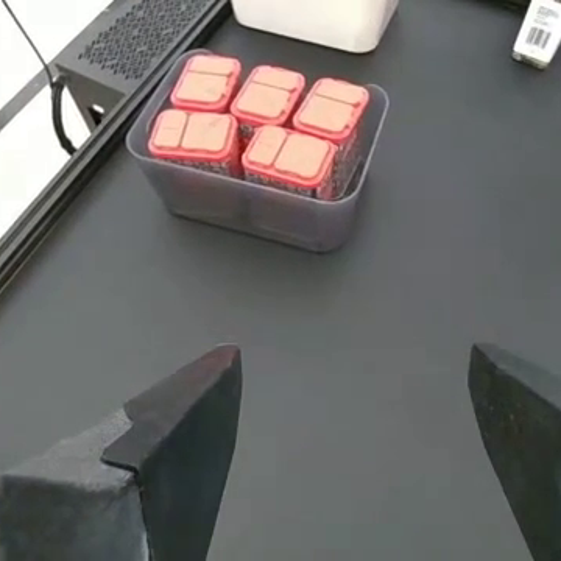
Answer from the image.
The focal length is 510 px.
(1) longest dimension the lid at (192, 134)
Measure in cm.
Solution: Probably 7 cm.
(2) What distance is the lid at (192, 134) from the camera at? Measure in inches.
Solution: That's 16 in.
